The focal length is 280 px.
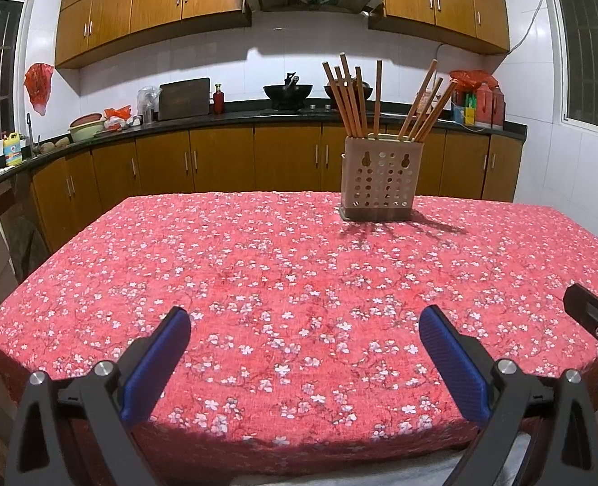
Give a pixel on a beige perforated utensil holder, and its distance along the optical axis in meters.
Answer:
[377, 178], 0.439 meters

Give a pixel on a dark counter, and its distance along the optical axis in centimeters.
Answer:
(216, 118), 146.2 centimeters

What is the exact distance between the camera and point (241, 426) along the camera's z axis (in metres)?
0.163

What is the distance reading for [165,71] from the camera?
5.522ft

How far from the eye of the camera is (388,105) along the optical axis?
74.43 inches

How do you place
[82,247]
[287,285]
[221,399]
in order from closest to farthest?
1. [221,399]
2. [287,285]
3. [82,247]

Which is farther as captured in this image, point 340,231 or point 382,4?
point 382,4

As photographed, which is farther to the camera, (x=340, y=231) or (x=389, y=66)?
(x=389, y=66)

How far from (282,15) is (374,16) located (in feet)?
2.238

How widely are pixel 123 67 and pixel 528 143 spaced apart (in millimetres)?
3254

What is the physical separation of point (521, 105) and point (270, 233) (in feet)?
7.283

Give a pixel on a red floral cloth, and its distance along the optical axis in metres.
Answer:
(288,291), 0.303 metres

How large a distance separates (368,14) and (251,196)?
199.9 cm

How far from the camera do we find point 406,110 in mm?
1900

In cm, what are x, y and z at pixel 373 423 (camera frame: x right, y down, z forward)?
(5.2, 13.0, 16.4)

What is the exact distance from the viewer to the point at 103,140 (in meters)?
1.382

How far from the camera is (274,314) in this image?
270 millimetres

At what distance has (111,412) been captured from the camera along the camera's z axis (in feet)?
0.158

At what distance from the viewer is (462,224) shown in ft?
1.531

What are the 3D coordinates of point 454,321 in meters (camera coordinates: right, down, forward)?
(0.161, 0.083, 0.248)
